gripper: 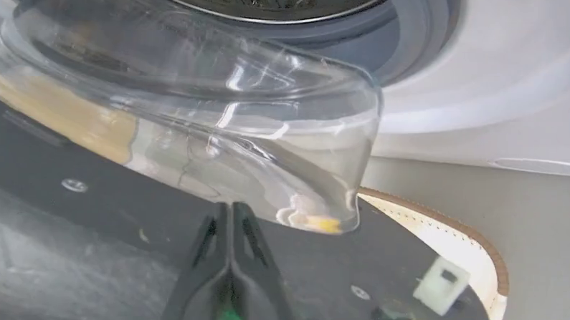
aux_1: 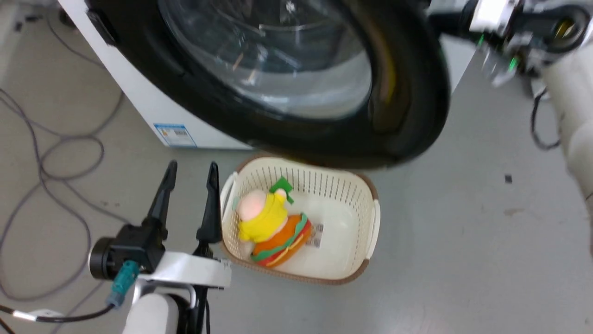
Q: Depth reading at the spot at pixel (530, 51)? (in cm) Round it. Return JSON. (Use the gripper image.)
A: {"value_cm": 24}
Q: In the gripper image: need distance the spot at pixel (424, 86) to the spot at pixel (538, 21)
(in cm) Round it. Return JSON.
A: {"value_cm": 12}
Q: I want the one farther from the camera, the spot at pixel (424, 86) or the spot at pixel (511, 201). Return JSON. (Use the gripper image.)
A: {"value": "spot at pixel (511, 201)"}
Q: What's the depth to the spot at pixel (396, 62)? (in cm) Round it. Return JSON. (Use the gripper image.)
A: {"value_cm": 29}
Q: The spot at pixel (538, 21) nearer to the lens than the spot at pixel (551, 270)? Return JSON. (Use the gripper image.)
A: {"value": true}
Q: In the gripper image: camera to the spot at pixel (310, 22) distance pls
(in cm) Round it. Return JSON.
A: {"value_cm": 41}
